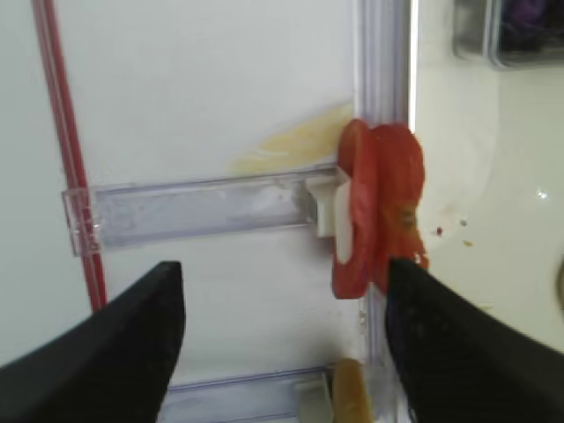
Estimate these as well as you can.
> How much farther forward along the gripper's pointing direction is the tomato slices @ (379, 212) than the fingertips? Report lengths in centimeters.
Estimated 9.1 centimeters.
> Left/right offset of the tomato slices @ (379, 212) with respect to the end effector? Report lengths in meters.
0.047 meters right, more or less.
